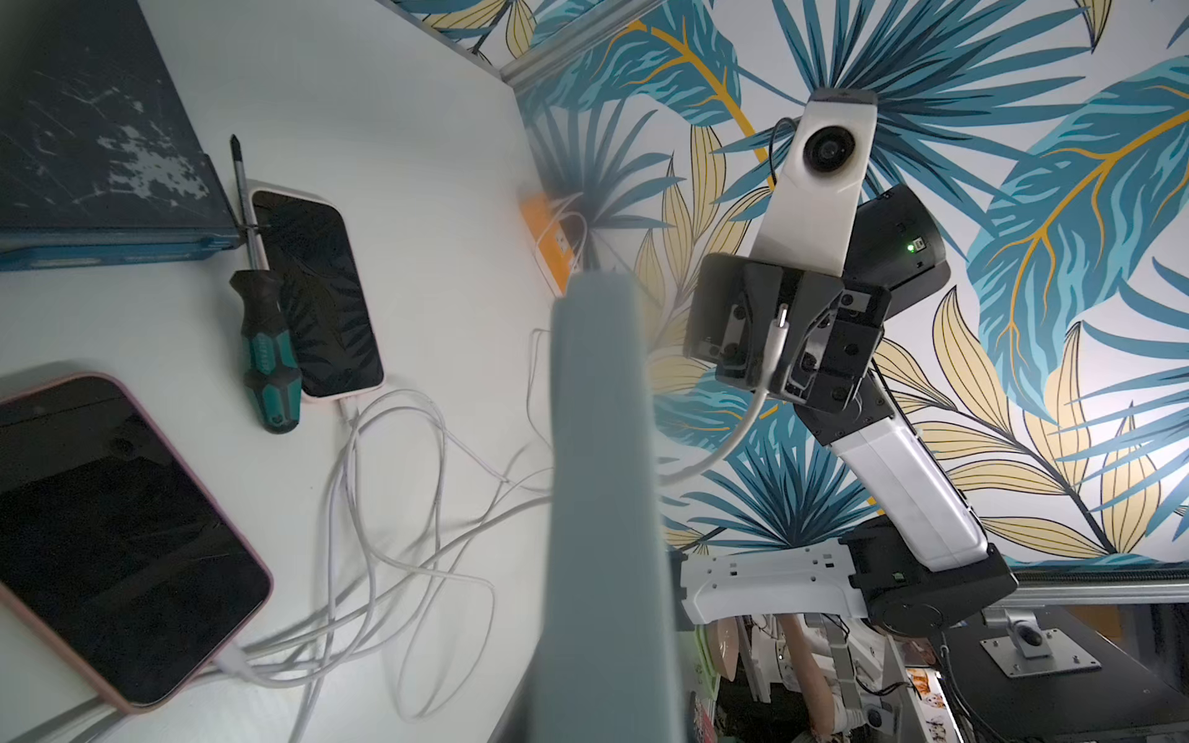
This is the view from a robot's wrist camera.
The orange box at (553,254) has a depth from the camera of 69.1 cm.
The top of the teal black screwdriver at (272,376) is 3.4 cm above the table.
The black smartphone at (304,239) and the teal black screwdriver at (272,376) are 11.5 cm apart.
